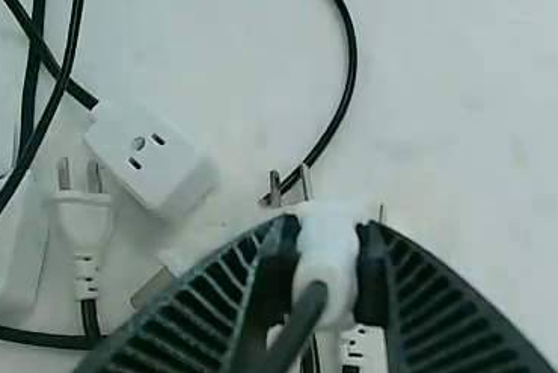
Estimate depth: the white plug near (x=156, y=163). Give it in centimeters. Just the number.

24.6

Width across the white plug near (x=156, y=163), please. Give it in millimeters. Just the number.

27

